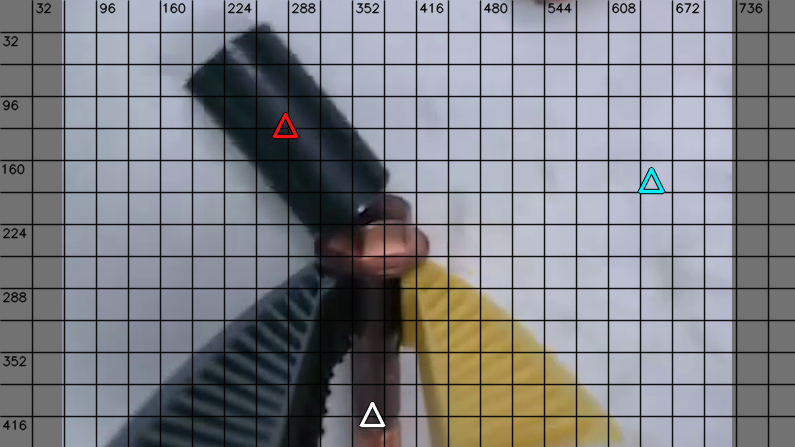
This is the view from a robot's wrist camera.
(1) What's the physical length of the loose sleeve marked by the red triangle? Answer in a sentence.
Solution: The real-world length of the loose sleeve marked by the red triangle comes to approximately 38 millimeters.
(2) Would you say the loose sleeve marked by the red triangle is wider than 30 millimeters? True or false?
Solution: False.
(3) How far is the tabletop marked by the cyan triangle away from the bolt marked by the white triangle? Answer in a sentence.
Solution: A string stretched from the tabletop marked by the cyan triangle to the bolt marked by the white triangle would measure 72 millimeters.
